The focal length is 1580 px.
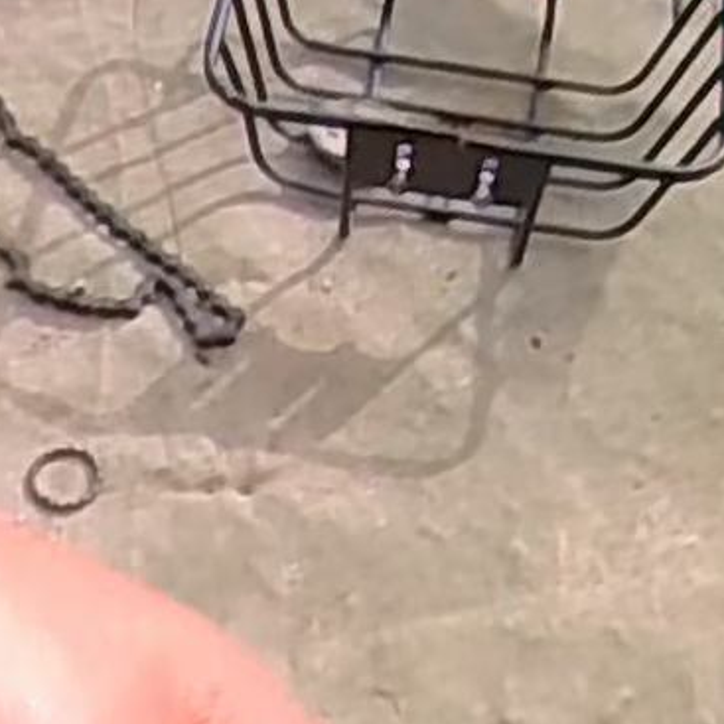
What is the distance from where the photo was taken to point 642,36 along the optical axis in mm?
955

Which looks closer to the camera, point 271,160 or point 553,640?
point 553,640

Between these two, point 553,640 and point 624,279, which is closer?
point 553,640

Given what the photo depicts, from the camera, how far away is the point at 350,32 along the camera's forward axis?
0.932 m

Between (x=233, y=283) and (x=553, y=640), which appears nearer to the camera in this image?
(x=553, y=640)

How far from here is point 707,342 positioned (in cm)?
84.6

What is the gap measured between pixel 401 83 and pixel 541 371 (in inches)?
7.81

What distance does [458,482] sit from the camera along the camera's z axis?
0.785 meters

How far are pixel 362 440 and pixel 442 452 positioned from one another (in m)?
0.041

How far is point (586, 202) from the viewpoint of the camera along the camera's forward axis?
882mm

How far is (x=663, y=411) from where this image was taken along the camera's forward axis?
820mm

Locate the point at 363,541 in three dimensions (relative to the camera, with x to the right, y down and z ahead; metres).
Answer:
(0.001, 0.087, 0.765)

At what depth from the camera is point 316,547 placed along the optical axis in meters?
0.760

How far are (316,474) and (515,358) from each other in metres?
0.124

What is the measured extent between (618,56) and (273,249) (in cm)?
24.8

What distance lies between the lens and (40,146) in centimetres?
87.2

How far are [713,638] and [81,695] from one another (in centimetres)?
59.7

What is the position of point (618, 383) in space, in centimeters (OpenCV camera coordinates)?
(13.2, 1.2, 82.7)

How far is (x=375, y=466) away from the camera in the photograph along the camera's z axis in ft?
2.589

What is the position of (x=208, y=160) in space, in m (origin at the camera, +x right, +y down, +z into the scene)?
(-0.086, -0.111, 0.880)

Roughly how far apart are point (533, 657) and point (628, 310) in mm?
208
